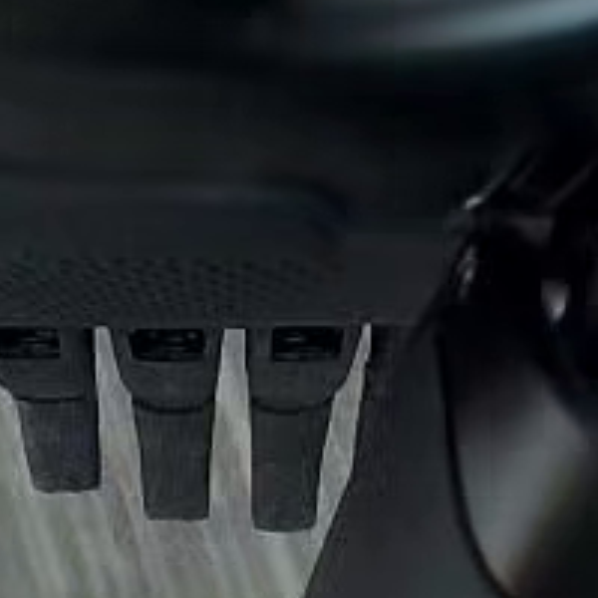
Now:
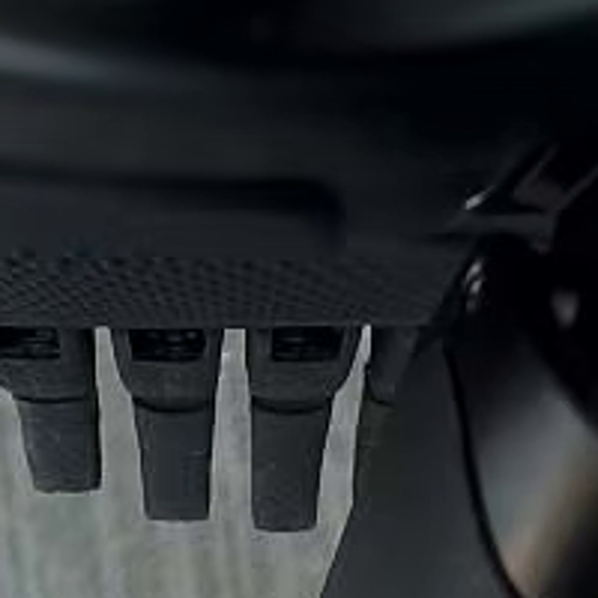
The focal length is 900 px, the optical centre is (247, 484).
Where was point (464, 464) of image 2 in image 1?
on the gripper
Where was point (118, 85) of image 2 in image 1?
on the gripper
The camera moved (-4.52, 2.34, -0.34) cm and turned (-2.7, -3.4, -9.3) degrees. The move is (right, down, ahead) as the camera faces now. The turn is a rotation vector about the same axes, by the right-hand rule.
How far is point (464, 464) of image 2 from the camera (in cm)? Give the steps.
Same point in image 1: it moves with the camera, so can't triangulate
Depth ≈ 5.9 cm
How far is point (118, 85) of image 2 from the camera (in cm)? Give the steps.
Same point in image 1: it moves with the camera, so can't triangulate
Depth ≈ 5.0 cm
